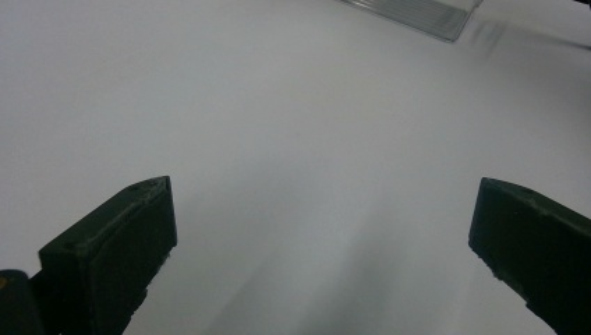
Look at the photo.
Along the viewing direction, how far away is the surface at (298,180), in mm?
172

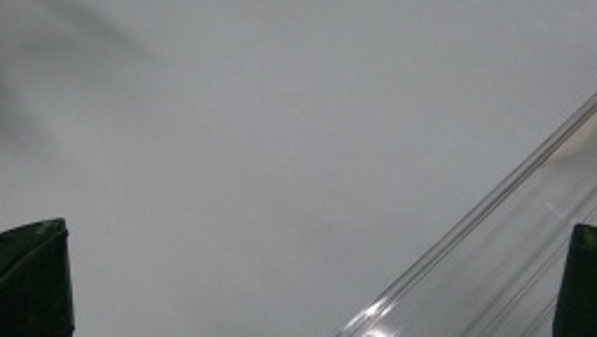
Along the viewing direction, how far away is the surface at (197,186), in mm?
247

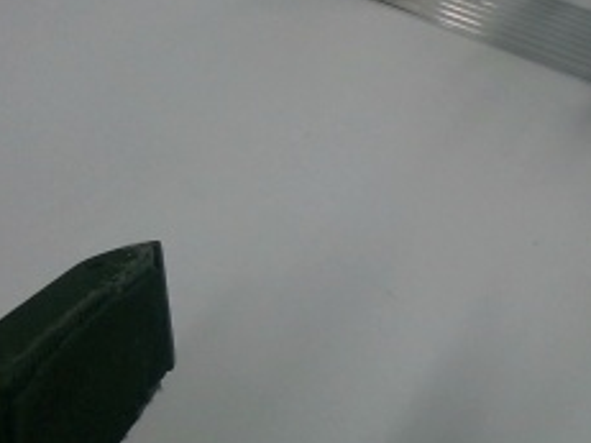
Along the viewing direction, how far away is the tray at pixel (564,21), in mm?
367

